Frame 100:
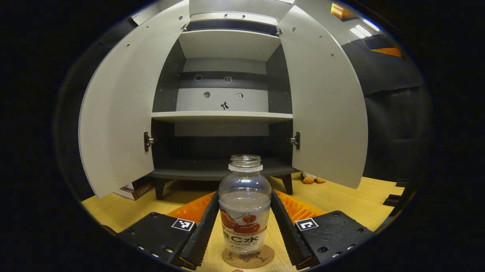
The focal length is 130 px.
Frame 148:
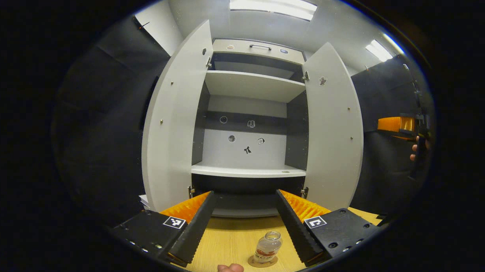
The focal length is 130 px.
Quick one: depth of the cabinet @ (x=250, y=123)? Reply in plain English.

It's roughly 68 cm from the lens.

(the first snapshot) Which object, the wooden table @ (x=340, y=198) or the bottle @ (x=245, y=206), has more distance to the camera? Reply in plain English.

Looks like the wooden table.

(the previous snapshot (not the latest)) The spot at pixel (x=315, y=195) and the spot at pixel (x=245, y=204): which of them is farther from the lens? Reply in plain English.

The spot at pixel (x=315, y=195) is the farther one.

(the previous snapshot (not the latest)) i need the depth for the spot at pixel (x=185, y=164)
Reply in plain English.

43 cm.

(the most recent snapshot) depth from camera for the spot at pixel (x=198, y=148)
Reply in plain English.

Somewhere near 56 cm.

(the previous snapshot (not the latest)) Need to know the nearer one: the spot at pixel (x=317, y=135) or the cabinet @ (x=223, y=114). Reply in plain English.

That would be the spot at pixel (x=317, y=135).

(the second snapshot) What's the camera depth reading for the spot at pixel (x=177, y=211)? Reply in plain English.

Estimated at 8 cm.

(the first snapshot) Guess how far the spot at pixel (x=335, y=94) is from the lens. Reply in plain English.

About 20 cm from the camera.

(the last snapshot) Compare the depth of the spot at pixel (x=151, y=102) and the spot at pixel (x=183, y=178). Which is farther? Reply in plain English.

The spot at pixel (x=183, y=178).

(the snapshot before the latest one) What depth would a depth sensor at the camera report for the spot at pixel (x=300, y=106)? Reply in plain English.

Somewhere near 34 cm.

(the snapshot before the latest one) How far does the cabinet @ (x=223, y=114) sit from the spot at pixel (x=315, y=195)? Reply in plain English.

The distance is about 47 cm.

